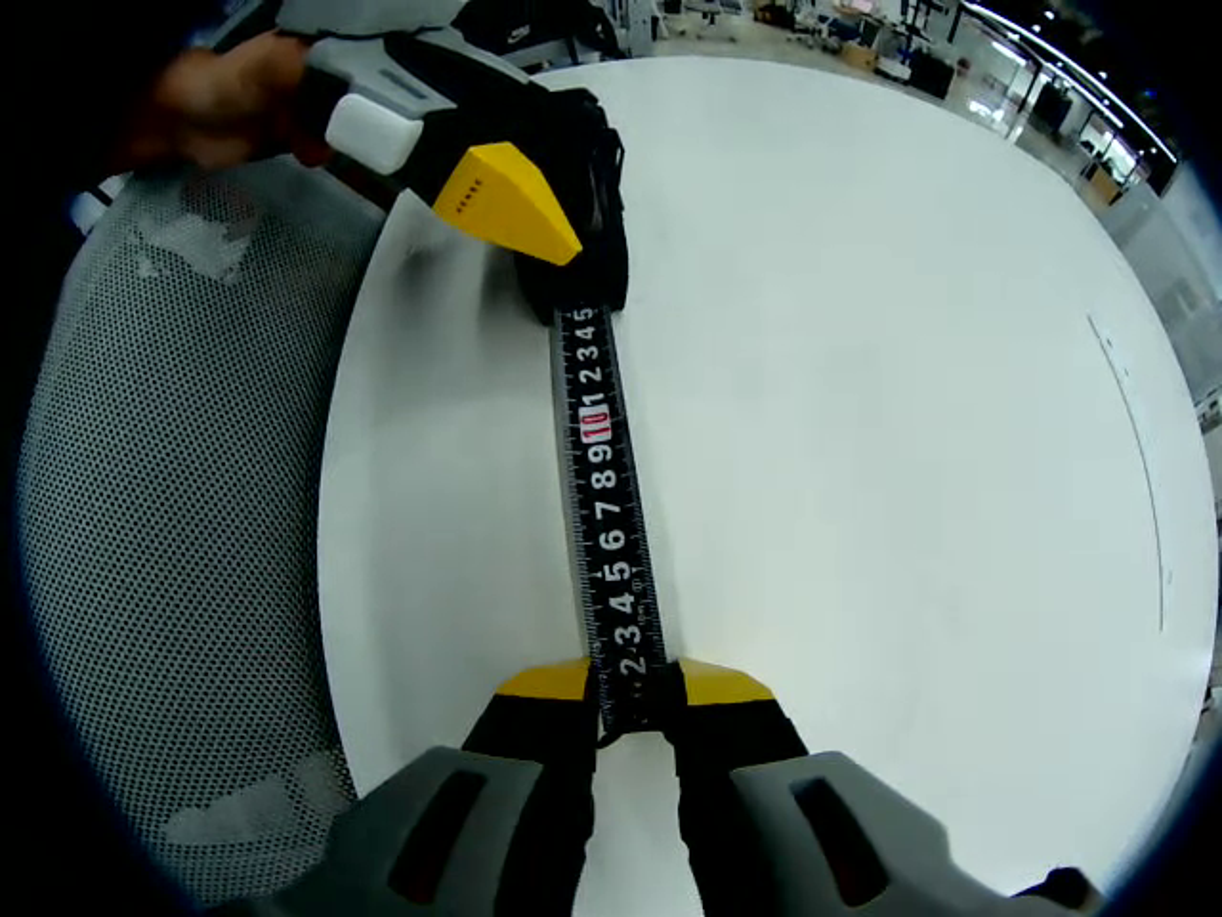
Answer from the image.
1. how wide would u say the tape measure is
2.4cm.
